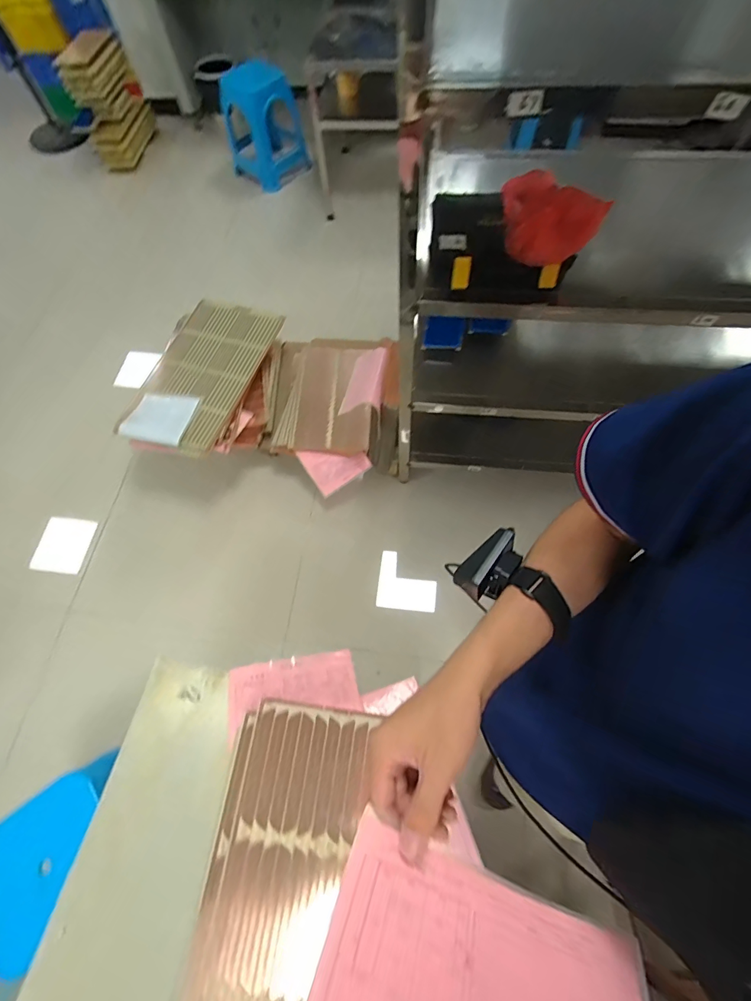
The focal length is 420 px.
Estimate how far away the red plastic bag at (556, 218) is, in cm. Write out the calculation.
Edges: (501, 205), (612, 205)
Real size ~ 20.3 cm
Size in pixels = 612 - 501 = 111 px
Distance = focal length * real size / size in pixels = 420 * 20.3 / 111 = 76.8 cm
